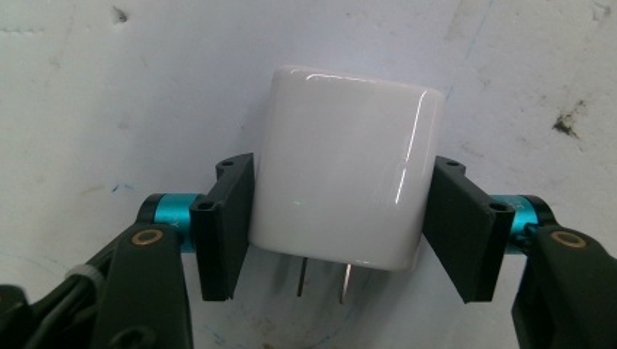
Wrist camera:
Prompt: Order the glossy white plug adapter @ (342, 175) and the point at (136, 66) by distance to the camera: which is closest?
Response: The glossy white plug adapter @ (342, 175)

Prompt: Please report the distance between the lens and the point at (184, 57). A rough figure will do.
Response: About 107 mm

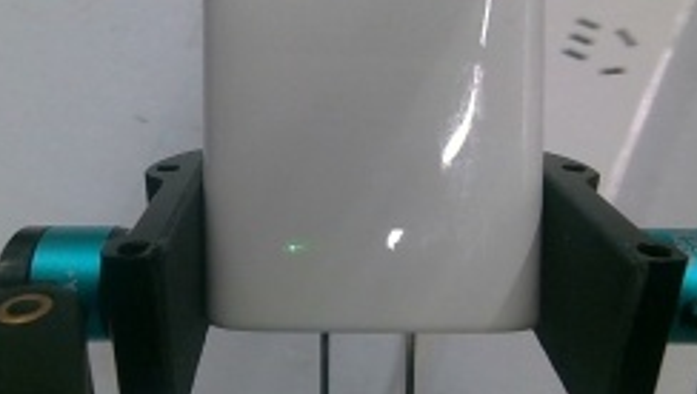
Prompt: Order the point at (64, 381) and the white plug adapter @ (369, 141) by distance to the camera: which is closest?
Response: The point at (64, 381)

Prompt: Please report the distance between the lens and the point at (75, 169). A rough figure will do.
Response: About 253 mm

